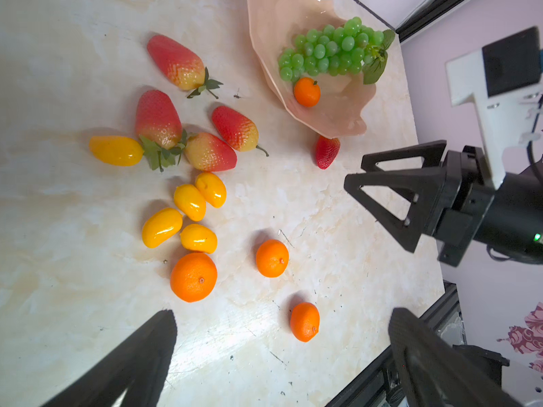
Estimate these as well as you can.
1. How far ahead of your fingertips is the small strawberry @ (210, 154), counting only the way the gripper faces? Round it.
17 centimetres in the pointing direction.
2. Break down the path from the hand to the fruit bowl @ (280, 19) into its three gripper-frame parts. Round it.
About 0 centimetres to the right, 16 centimetres up and 36 centimetres forward.
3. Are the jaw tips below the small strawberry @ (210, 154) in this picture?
Yes.
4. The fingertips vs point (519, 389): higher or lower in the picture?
In the picture, the fingertips appear higher than point (519, 389).
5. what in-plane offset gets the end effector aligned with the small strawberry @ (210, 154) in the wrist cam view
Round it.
You'd go 7 centimetres to the left and 2 centimetres up.
